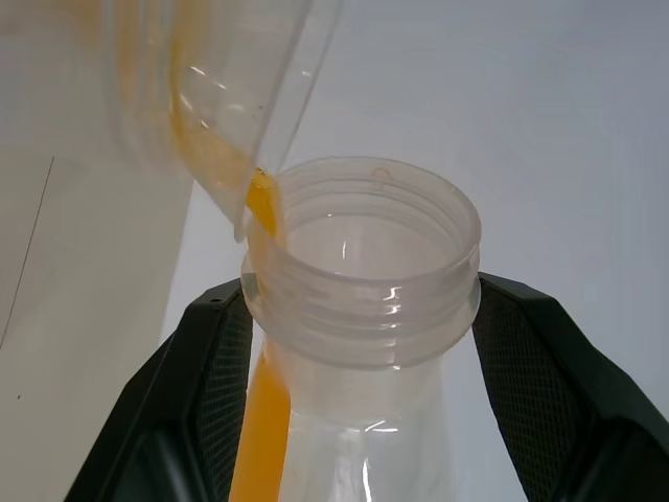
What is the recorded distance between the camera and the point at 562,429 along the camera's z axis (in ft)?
0.208

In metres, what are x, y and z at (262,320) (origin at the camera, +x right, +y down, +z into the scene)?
(-0.013, 0.014, 0.083)

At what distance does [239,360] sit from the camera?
80 millimetres

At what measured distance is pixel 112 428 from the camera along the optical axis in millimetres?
61

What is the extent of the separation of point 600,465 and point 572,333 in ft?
0.067

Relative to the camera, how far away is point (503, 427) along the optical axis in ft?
0.266

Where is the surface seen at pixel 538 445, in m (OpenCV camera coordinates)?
(0.035, 0.033, 0.069)

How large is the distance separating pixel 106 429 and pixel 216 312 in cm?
2.5

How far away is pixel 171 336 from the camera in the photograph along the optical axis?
0.073 m

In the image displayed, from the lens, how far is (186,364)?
0.214 ft

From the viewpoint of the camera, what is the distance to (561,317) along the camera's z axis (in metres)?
0.074

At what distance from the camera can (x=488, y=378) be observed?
0.087 metres

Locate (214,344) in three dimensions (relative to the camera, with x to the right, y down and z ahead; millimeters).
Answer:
(-19, 16, 69)

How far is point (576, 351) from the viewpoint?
6.6cm
